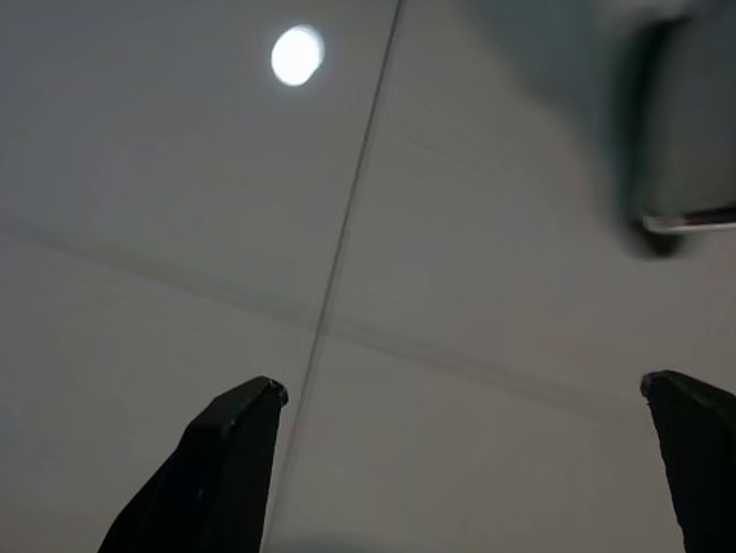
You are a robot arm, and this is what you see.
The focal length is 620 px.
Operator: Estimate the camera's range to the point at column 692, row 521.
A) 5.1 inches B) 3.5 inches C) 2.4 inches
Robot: B
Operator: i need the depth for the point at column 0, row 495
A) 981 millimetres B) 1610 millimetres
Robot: A
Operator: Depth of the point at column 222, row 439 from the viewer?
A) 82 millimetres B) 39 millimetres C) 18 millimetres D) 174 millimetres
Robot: A
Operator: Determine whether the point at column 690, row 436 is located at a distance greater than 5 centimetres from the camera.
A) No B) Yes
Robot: B
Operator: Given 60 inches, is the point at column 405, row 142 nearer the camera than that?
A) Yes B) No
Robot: A
